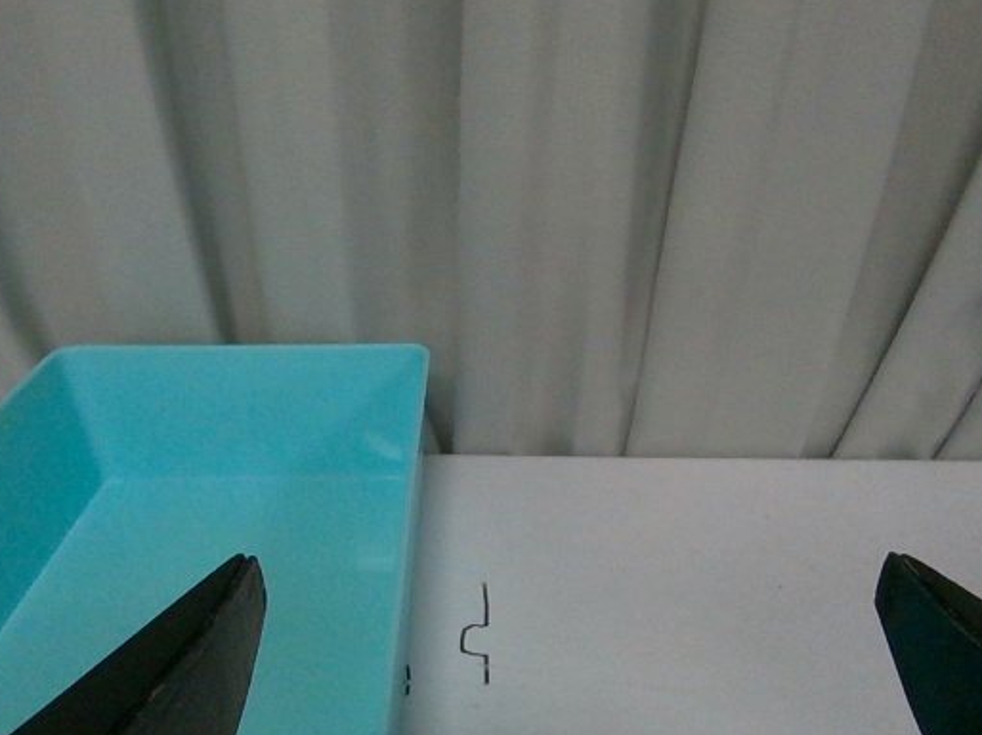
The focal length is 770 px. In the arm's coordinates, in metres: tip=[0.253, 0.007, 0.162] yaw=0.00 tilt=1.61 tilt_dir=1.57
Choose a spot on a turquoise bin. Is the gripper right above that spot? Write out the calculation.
Turquoise bin: at (165, 560)
Where the gripper would land: below the image
Offset right in the image: about -0.201 m
Offset up in the image: about 0.288 m
Image right, in the arm's axes = (cos(yaw), sin(yaw)) = (cos(0.00), sin(0.00)) = (1.000, 0.000)
Image up, in the arm's axes = (-sin(yaw), cos(yaw)) = (0.000, 1.000)
Move = offset right * image right + offset up * image up = -0.201 * (1.000, 0.000) + 0.288 * (0.000, 1.000) = (-0.201, 0.288) m
Target = tip + move = (0.253, 0.007) + (-0.201, 0.288) = (0.052, 0.295) m
Length of the move = sqrt((-0.201)^2 + 0.288^2) = 0.351 m
Lined up (within 0.02 m)? 0.351 >= 0.02, so no
